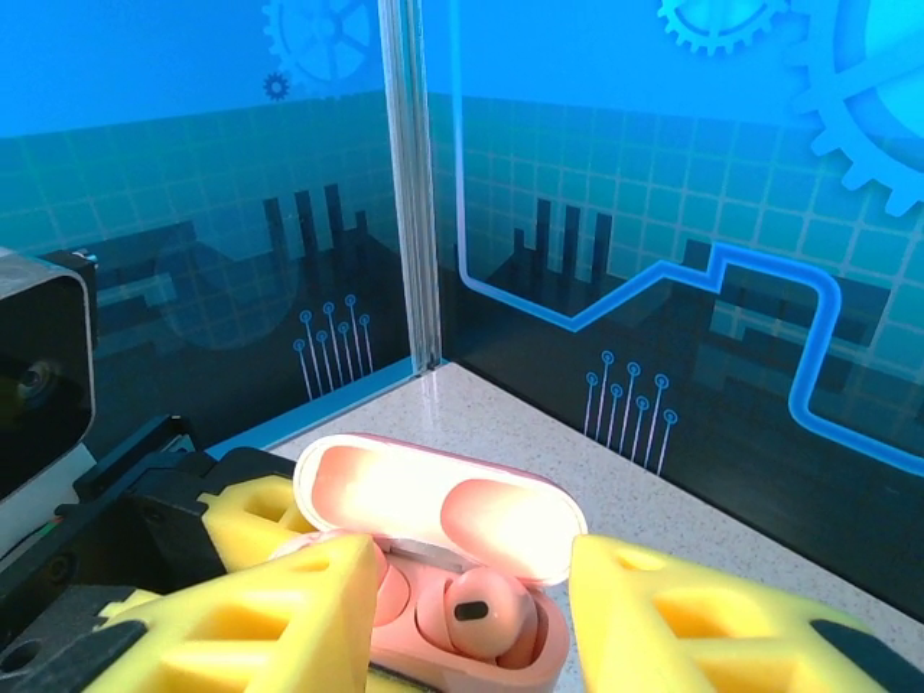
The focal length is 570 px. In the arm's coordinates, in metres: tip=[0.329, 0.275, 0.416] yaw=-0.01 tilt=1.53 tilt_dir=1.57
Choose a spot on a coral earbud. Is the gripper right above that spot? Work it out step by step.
Coral earbud: at (482, 614)
Where the gripper would land: (473, 621)
Gap right in the picture ≈ 0.002 m
Gap up in the picture ≈ 0.001 m
Picture right, in the arm's axes = (cos(yaw), sin(yaw)) = (cos(-0.01), sin(-0.01)) = (1.000, -0.010)
Picture up, in the arm's axes = (-sin(yaw), cos(yaw)) = (0.010, 1.000)
Move = gap right * picture right + gap up * picture up = 0.002 * (1.000, -0.010) + 0.001 * (0.010, 1.000) = (0.002, 0.001) m
Target = tip + move = (0.329, 0.275) + (0.002, 0.001) = (0.331, 0.276) m
Distance to move = sqrt(0.002^2 + 0.001^2) = 0.002 m
Lined up (within 0.02 m)? 0.002 < 0.02, so yes
